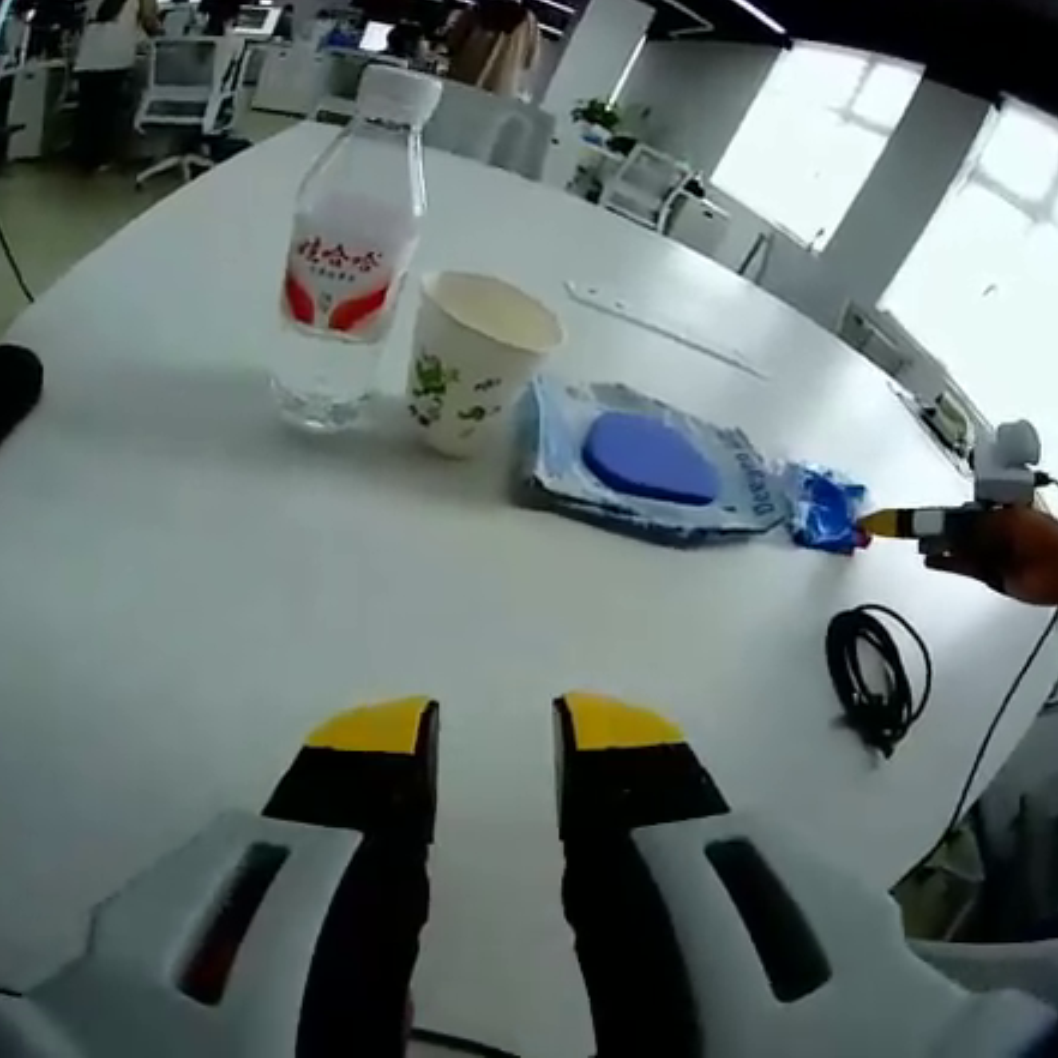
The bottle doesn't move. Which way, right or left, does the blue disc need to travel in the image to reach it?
left

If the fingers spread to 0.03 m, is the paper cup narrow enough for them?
no

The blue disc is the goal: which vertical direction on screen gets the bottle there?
down

